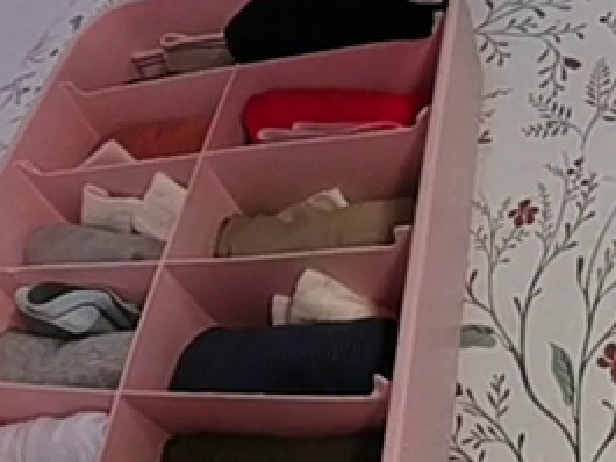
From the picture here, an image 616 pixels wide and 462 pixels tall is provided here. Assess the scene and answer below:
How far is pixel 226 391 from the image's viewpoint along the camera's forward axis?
29.1 centimetres

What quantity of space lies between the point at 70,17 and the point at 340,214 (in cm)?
43.8

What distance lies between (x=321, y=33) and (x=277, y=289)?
0.435ft

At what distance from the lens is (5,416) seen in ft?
1.118

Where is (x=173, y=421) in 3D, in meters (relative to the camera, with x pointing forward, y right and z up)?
(0.296, -0.053, -0.072)

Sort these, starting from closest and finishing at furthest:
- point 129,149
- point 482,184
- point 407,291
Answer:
point 407,291
point 482,184
point 129,149

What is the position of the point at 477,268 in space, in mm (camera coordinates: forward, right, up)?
(343, 74, -17)

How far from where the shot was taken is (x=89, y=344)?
33.0 cm

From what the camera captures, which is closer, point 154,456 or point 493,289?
point 154,456

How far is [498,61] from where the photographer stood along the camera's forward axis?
41.9 cm

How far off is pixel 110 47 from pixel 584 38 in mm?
277

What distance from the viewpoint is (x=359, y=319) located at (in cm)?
29.8

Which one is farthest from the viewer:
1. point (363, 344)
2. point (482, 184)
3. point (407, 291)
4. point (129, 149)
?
point (129, 149)

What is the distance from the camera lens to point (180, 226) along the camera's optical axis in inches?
13.15

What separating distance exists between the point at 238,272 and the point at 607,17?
0.254m

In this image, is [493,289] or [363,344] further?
[493,289]

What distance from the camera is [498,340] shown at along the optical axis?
31.7 cm

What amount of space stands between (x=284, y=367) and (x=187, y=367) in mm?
49

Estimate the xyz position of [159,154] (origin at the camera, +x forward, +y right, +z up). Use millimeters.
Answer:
(407, -78, 38)

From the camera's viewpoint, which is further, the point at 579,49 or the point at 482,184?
the point at 579,49

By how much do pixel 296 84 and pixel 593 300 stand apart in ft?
0.569

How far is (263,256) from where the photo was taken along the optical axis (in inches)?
11.98

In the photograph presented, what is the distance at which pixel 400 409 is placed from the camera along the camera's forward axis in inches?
8.80
